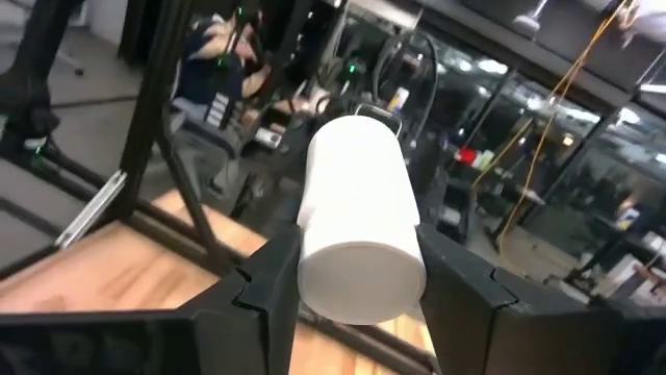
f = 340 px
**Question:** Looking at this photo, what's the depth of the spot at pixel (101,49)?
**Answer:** I'd estimate 147.7 in.

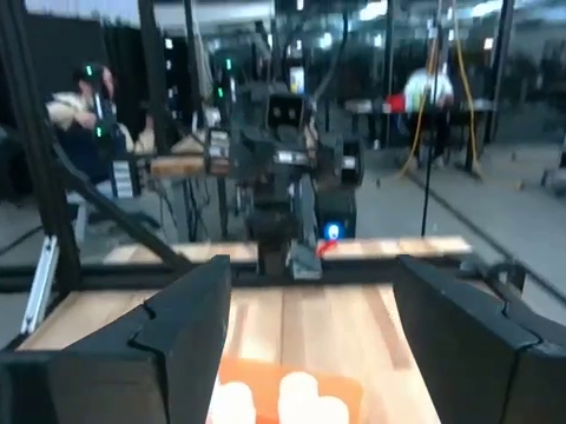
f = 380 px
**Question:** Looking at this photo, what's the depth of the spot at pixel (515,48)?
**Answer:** I'd estimate 159.4 in.

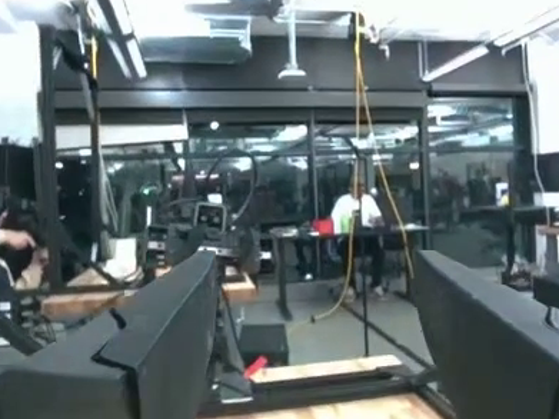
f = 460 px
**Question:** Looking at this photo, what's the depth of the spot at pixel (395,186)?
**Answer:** I'd estimate 197.3 in.

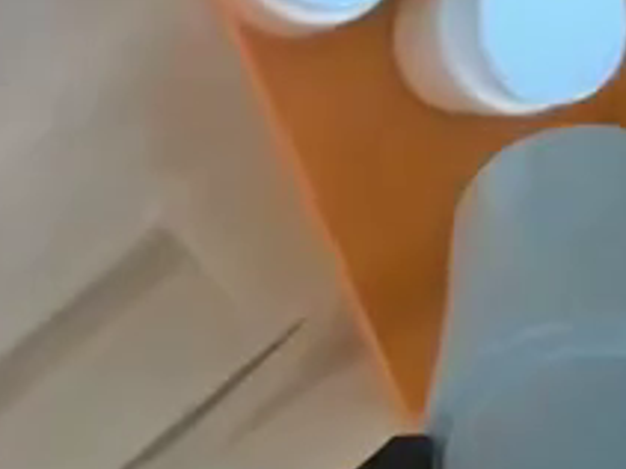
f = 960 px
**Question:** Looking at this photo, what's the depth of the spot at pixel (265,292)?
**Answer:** I'd estimate 10.9 in.

